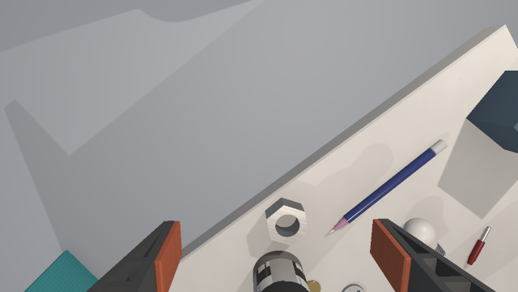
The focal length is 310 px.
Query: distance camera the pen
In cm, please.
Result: 31.9 cm
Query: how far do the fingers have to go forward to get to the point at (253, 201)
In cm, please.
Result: 20.2 cm
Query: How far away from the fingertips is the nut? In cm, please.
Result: 20.3 cm
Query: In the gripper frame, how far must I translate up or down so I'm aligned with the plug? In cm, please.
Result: 12.2 cm down
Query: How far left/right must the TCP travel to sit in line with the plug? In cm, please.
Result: 23.7 cm to the right
